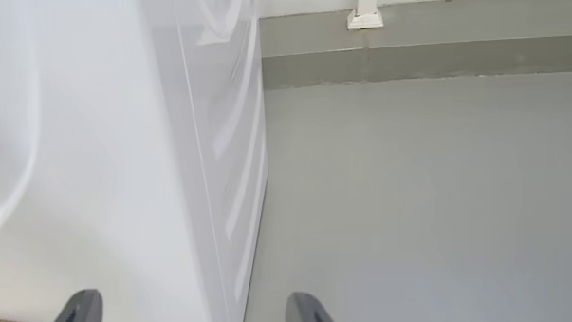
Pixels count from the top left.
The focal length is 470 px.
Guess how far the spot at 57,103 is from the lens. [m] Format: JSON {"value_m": 0.257}
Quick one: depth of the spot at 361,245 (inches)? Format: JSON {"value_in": 25.4}
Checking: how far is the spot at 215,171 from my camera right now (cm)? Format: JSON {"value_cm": 38.2}
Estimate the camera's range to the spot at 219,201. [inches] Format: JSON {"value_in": 15.4}
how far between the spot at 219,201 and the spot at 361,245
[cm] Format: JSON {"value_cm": 30.9}
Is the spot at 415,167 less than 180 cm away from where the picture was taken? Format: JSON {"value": true}
